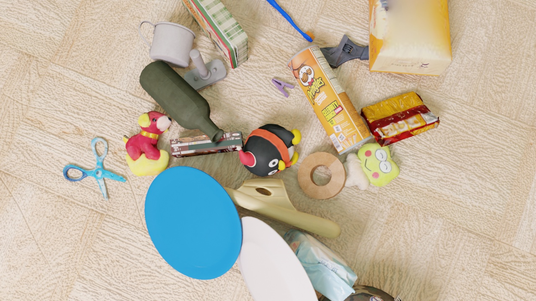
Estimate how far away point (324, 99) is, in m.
0.74
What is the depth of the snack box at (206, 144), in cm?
77.8
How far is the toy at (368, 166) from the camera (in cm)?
77.2
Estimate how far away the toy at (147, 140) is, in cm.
78.0
